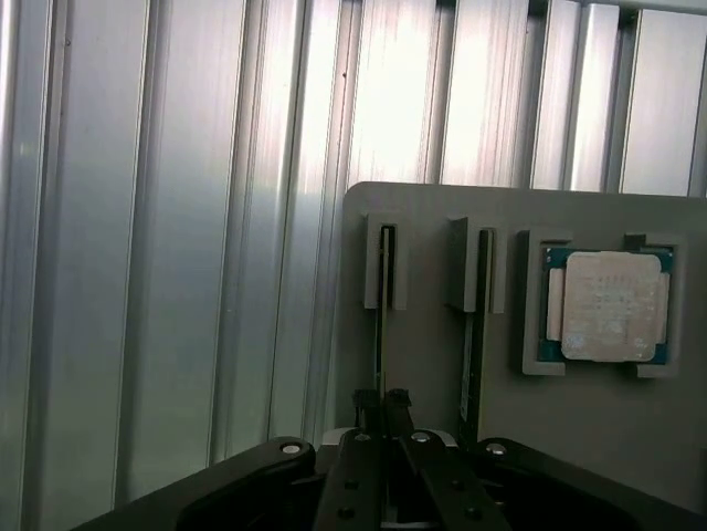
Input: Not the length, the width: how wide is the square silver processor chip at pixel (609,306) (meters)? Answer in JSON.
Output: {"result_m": 0.043}
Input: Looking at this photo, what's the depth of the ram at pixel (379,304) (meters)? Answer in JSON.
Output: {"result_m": 0.162}
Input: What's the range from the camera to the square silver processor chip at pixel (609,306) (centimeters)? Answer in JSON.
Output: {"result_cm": 17.0}
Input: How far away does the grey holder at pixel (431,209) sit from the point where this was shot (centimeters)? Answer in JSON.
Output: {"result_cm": 18.0}
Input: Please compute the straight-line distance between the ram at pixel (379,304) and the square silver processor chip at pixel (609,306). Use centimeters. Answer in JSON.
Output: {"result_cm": 9.2}
